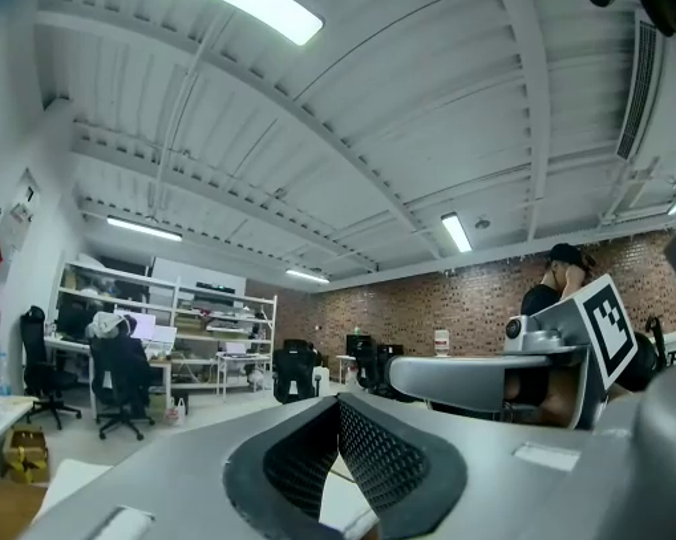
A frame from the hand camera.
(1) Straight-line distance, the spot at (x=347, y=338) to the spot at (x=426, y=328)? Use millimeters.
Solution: That's roughly 1670 millimeters.
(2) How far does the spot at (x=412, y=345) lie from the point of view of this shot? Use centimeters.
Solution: Approximately 361.4 centimeters.
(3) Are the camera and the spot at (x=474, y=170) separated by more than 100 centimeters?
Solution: Yes.
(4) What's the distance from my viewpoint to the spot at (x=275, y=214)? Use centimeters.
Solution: It's 284.0 centimeters away.
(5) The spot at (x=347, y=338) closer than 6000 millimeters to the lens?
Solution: Yes.
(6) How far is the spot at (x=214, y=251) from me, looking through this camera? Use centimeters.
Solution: Somewhere near 381.0 centimeters.
